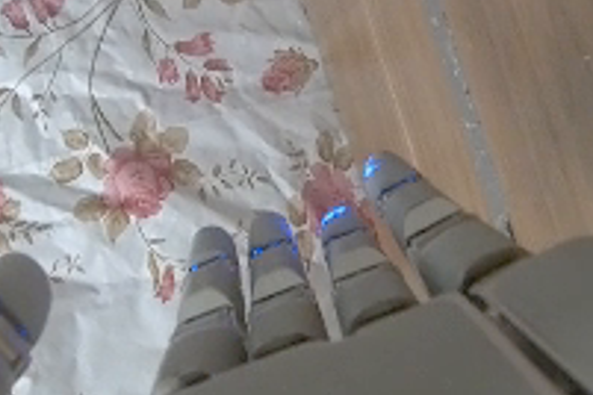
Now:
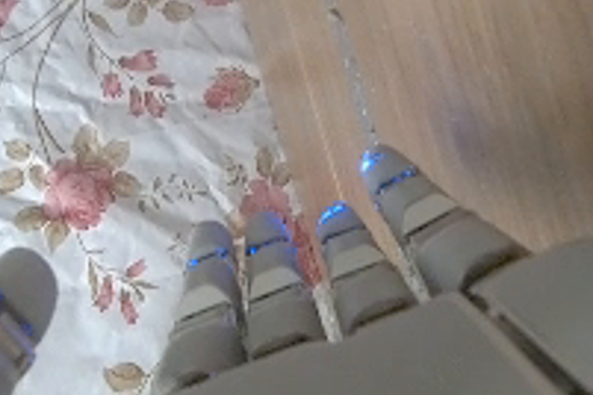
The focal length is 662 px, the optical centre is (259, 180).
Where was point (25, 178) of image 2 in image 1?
[83, 167]
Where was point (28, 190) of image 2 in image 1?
[86, 179]
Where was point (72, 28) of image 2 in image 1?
[127, 13]
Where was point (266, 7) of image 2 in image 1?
out of view
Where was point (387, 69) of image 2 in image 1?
[492, 17]
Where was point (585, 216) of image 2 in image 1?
out of view
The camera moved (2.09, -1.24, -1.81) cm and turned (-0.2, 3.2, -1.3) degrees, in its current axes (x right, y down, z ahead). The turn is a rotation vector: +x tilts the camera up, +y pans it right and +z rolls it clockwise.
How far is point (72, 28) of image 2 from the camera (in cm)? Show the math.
In image 1: (127, 13)
Lens distortion: small, but non-square pixels can throw off triangulation
Estimated depth ≈ 53.4 cm
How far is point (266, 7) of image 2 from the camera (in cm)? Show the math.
In image 1: out of view, so can't triangulate
Estimated depth ≈ 45.5 cm
